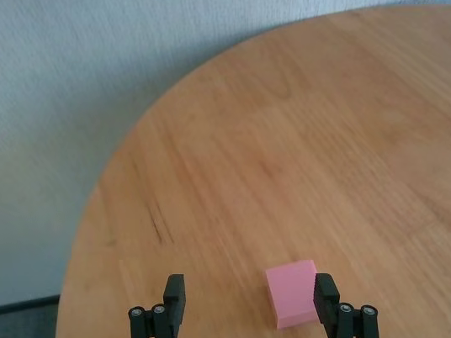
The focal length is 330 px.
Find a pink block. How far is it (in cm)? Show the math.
Position in the image: (292, 281)
Opposite edges: (289, 264), (301, 323)
Span in pixels = sqrt((301 - 289)**2 + (323 - 264)**2) = 60 px
Physical span ~ 3.7 cm
Depth = focal length * physical span / span in pixels = 330 * 3.7 / 60 = 20.4 cm
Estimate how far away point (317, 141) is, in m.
0.291
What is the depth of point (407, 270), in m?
0.222
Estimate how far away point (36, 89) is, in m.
0.414
